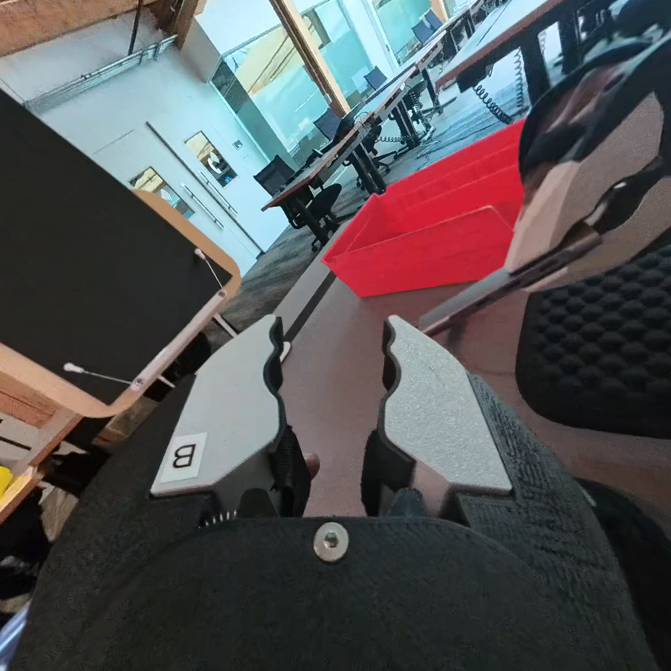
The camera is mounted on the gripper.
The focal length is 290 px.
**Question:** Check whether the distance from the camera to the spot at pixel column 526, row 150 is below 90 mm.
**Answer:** no

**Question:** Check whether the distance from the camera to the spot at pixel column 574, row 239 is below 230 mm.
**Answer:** yes

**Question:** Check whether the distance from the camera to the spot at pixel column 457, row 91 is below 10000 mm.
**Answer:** yes

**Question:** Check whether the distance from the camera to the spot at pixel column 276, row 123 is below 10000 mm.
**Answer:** yes

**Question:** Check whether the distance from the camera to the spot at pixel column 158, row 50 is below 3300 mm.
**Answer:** no

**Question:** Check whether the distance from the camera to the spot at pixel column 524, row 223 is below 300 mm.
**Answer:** yes

